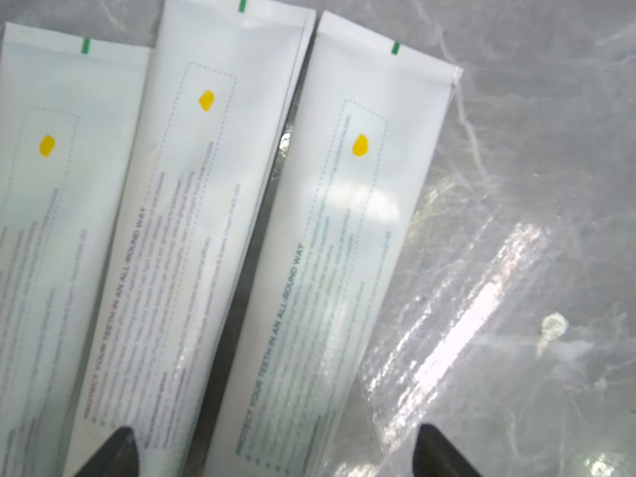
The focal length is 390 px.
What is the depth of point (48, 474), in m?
0.12
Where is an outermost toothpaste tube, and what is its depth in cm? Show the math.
Pixel: (336, 244)
Endpoints: (249, 290), (374, 325)
Size in the image = √((374 − 249)² + (325 − 290)²) = 130 px
Actual size ≈ 4.2 cm
Depth = focal length × actual size / size in the image = 390 × 4.2 / 130 = 12.6 cm
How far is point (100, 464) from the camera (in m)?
0.08
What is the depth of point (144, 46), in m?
0.13
